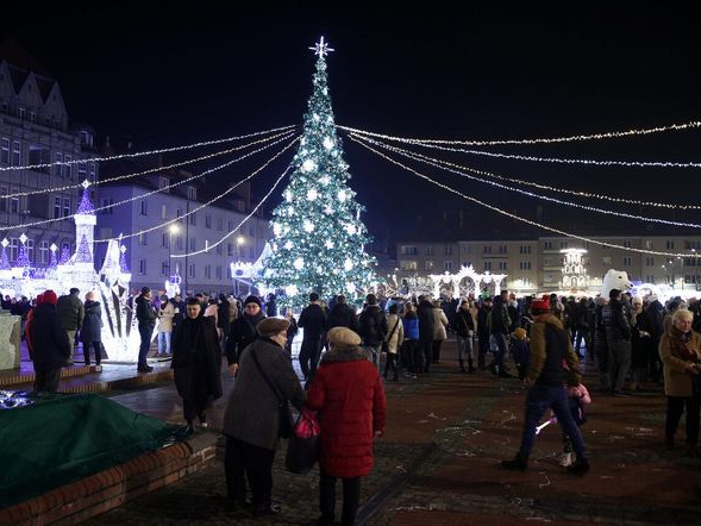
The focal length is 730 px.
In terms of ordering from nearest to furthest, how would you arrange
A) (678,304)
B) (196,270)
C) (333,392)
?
(333,392) < (678,304) < (196,270)

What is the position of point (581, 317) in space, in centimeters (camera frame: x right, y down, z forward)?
(656, 154, 2093)

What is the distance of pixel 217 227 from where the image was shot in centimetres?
7326

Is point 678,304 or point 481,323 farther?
point 481,323

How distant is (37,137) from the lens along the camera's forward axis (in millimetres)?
52177

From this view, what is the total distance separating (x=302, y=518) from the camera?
627cm

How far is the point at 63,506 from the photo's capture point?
577 cm

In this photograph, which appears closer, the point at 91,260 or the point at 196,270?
the point at 91,260

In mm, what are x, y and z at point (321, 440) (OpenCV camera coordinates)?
(-218, 1356, 5596)

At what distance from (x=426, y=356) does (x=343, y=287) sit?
9.29 metres

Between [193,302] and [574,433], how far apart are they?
451 centimetres

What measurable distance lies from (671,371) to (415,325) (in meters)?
9.22

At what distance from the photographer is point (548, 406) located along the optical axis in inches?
309

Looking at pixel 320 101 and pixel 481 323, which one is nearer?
pixel 481 323

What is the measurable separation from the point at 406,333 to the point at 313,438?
41.5ft

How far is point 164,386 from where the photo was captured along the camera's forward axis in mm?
14733

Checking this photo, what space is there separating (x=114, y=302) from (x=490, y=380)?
37.7ft

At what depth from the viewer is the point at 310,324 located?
48.7 ft

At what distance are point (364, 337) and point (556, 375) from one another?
7859mm

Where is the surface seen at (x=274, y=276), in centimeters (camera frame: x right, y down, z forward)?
(-286, 51, 2752)

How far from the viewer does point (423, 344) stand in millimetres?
18533

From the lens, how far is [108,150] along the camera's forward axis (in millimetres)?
61726

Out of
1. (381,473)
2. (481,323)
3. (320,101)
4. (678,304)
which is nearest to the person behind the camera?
(381,473)
